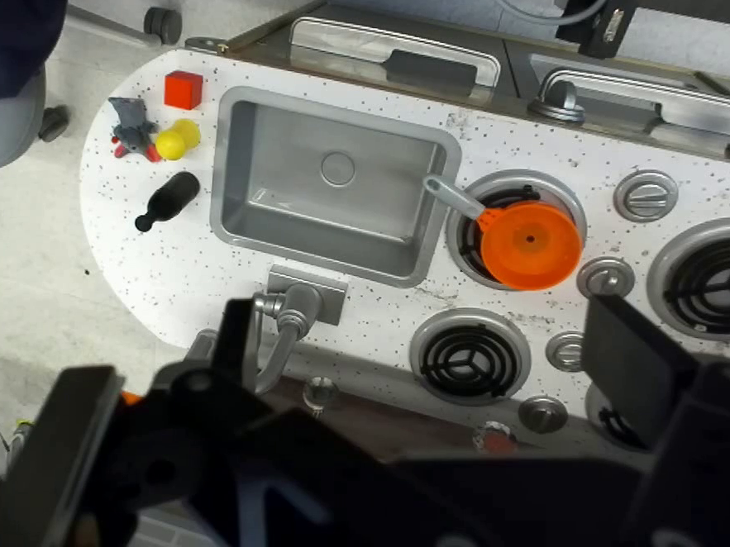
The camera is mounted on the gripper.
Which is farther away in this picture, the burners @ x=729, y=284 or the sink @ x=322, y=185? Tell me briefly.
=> The sink, I'd say.
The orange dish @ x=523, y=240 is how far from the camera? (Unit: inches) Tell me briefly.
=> Somewhere near 23.3in.
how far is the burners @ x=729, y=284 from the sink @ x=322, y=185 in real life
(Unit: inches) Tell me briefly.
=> About 16.7in, straight-line.
